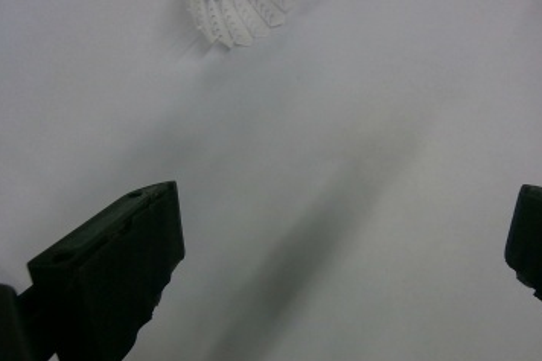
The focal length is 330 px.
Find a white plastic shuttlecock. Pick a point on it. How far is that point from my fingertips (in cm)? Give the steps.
Where the fingertips would meet: at (341, 204), depth ≈ 11.4 cm
White plastic shuttlecock: at (232, 20), depth ≈ 19.5 cm
Ahead = object depth - fingertip depth = 19.5 - 11.4 = 8.1 cm
Right of the fingertips ≈ -5.8 cm
Down from the fingertips ≈ -10.4 cm
Straight-line distance = √(ahead² + right² + down²) = √(8.1² + (-5.8)² + (-10.4)²) = 14.4 cm
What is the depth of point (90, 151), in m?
0.178
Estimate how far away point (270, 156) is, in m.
0.187
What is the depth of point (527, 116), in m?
0.206
